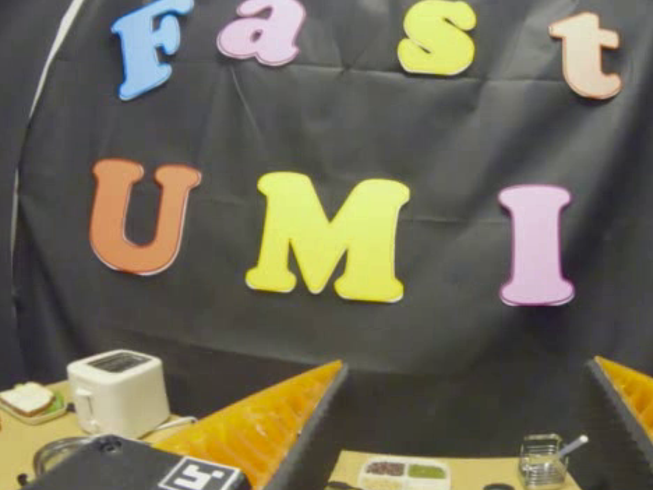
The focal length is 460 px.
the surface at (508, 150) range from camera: 986 mm
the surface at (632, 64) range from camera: 902 mm
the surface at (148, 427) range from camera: 805 mm
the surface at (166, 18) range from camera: 1239 mm
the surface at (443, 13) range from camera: 1069 mm
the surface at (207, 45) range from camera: 1197 mm
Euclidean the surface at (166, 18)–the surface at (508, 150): 1169 mm
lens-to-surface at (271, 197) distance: 1097 mm
